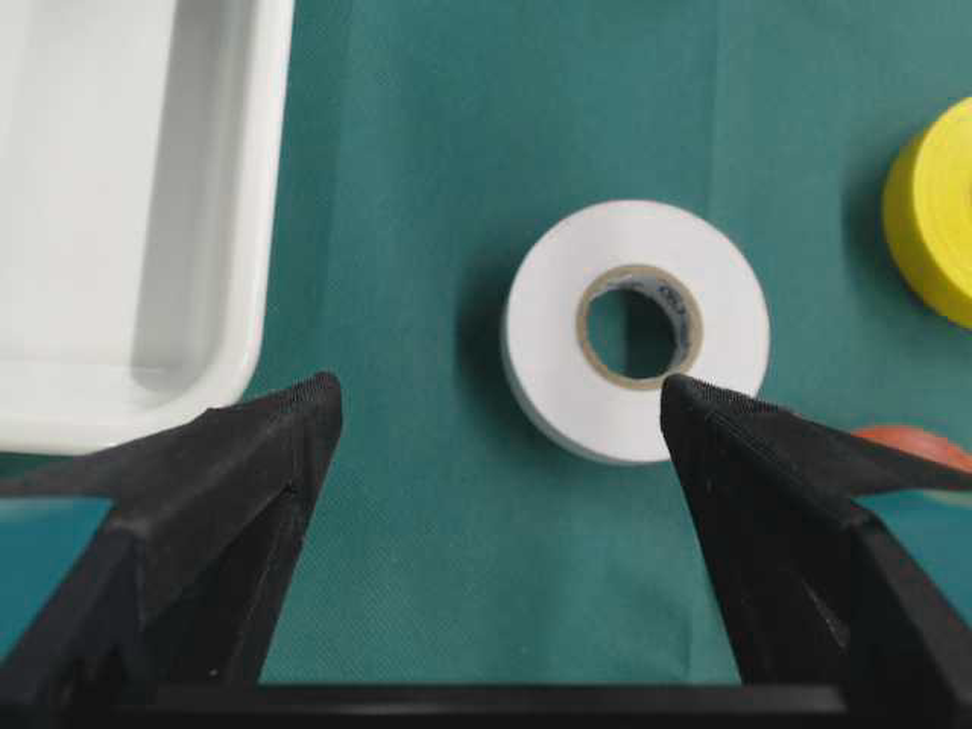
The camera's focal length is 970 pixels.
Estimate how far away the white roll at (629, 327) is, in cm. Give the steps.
Real size ≈ 7.7 cm
Edge pixels: (523, 407), (735, 249)
Size in the image = √((735 - 523)² + (407 - 249)²) = 264 px
Distance from the camera = focal length · real size / size in the image = 970 · 7.7 / 264 = 28.3 cm
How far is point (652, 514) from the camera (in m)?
0.280
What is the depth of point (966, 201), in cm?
29.1
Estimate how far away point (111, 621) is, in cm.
9.2
